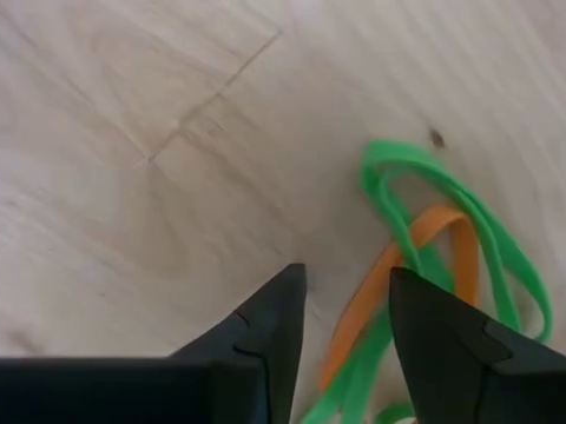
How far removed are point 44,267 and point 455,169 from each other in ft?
0.37

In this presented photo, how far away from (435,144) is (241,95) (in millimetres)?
50

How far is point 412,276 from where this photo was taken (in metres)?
0.09

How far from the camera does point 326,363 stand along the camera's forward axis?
11.1cm

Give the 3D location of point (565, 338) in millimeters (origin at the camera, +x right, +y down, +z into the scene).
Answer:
(85, 38, 107)

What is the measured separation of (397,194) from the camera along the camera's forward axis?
0.322 feet

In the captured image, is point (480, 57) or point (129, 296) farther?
point (129, 296)

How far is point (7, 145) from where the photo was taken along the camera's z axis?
0.10 metres

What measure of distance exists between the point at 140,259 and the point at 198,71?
0.05 metres

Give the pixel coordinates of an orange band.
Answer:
(368, 295)

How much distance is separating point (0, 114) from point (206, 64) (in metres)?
0.05

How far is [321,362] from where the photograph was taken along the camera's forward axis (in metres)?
0.11

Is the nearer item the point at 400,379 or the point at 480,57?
the point at 480,57

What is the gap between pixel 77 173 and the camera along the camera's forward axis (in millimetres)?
102

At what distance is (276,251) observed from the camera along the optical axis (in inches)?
4.11

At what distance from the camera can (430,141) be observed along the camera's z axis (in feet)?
0.31

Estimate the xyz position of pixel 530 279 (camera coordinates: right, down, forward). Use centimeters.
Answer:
(6.9, 1.9, 10.1)
